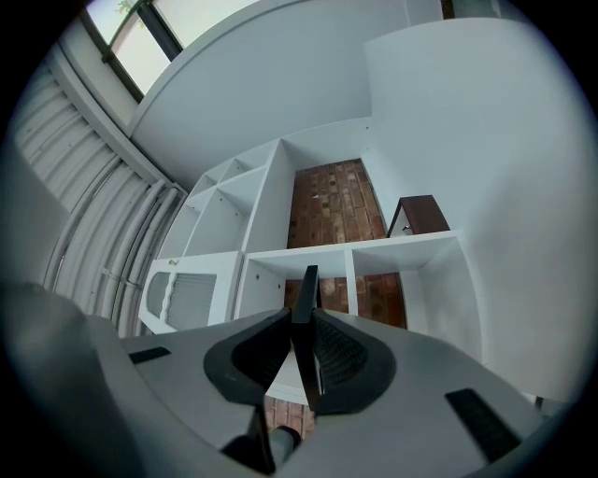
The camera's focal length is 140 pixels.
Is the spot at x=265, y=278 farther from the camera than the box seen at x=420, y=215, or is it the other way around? The spot at x=265, y=278
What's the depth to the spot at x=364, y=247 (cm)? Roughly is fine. Approximately 26 centimetres
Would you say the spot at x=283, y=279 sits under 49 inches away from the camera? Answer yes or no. Yes
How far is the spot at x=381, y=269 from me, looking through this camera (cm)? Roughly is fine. Approximately 37 centimetres
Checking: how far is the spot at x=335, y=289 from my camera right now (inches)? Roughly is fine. Approximately 21 inches
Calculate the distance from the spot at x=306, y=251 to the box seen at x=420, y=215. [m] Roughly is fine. Approximately 0.28 metres
